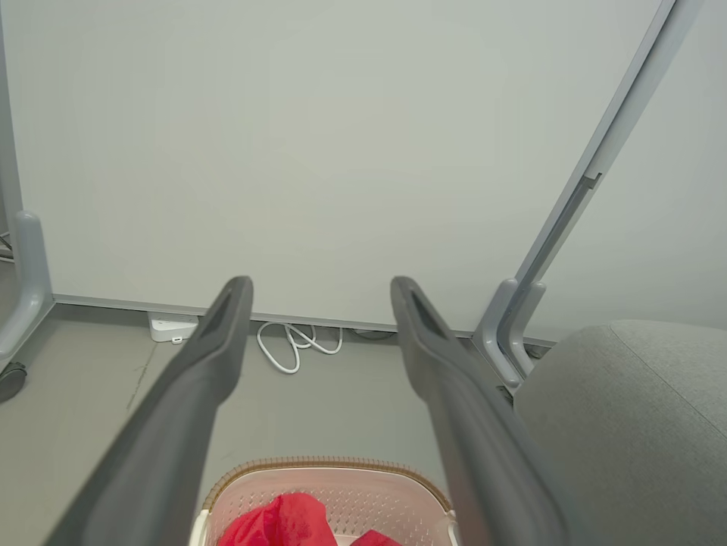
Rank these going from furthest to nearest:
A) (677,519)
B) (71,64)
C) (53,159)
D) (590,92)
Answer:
(590,92) → (53,159) → (71,64) → (677,519)

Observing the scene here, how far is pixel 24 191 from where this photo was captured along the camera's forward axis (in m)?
0.537

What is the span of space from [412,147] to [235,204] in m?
0.321

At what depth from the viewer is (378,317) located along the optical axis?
2.748ft

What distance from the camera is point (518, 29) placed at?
574mm

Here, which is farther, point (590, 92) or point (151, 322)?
point (151, 322)

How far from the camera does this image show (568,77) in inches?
24.97

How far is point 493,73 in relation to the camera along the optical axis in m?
0.602

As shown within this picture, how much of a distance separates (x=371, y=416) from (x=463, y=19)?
69.5 centimetres

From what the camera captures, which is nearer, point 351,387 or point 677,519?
point 677,519

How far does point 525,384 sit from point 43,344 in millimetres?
882

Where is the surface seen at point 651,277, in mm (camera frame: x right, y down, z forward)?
(707, 10, 944)

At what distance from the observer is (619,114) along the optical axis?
2.275 feet

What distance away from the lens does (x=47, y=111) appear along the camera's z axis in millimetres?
488

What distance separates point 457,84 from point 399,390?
0.597 m

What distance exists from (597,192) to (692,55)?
0.891 feet

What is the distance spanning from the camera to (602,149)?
28.56 inches

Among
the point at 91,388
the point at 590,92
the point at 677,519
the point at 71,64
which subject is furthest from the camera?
the point at 590,92

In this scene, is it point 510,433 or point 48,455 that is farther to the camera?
point 48,455

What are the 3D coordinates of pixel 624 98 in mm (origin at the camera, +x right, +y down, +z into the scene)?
(474, -316, 681)

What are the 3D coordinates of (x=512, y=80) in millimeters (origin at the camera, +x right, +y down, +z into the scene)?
(246, -318, 615)

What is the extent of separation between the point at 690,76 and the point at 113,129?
3.244 feet

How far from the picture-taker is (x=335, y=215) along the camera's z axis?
2.229 ft
